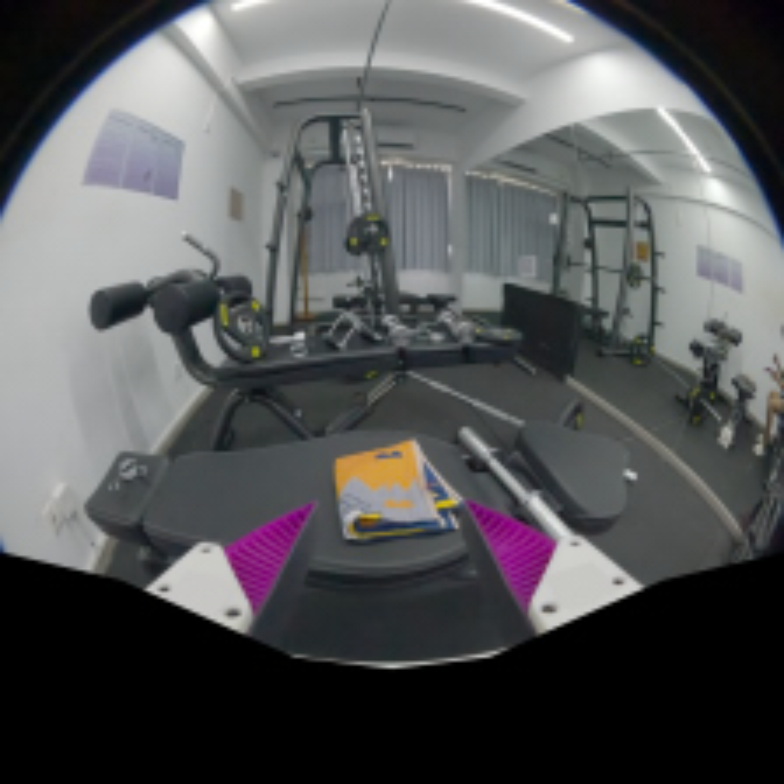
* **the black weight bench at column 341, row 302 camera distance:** 277.9 cm
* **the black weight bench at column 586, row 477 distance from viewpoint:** 54.6 cm
